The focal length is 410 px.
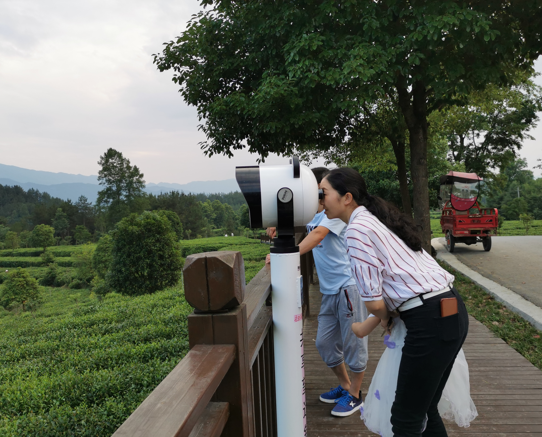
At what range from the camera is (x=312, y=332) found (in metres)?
4.85

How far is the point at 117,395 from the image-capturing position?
11.5 ft

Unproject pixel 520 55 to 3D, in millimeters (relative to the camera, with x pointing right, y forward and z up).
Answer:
(4642, 7656, 3032)

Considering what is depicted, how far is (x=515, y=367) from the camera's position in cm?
376

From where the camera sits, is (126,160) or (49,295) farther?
(126,160)

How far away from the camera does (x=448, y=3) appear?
6098 mm

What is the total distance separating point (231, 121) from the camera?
28.5 ft

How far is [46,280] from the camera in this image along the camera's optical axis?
152ft

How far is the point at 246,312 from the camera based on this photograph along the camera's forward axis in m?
1.50

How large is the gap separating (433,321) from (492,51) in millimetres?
6946

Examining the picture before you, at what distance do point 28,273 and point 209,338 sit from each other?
4875cm

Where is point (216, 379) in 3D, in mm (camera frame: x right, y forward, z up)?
(-137, 1042, -408)

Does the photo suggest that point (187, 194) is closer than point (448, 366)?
No

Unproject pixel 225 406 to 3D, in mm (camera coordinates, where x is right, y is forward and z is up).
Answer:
(-138, 1241, -566)

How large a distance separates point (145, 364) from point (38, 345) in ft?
8.98

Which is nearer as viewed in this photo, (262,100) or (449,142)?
(262,100)

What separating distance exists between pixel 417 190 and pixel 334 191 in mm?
7224

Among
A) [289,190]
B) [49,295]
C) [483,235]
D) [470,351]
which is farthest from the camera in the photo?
[49,295]

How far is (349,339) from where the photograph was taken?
284 cm

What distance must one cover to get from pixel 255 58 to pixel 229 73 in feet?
2.47

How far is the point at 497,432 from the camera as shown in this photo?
2.67 meters

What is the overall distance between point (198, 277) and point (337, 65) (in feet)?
22.1

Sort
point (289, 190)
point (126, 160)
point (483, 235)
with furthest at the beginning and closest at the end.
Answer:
1. point (126, 160)
2. point (483, 235)
3. point (289, 190)
